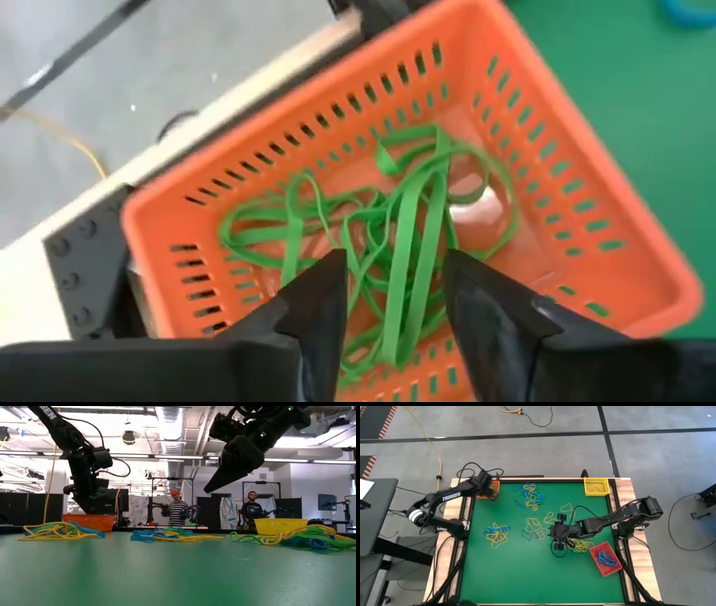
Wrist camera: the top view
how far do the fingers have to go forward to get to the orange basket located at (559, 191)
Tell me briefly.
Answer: Looks like 1.9 cm.
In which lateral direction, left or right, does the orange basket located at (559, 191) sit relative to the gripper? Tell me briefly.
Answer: Confirmed: right.
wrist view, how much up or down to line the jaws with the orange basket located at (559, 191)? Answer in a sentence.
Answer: Offset is 1.8 cm up.
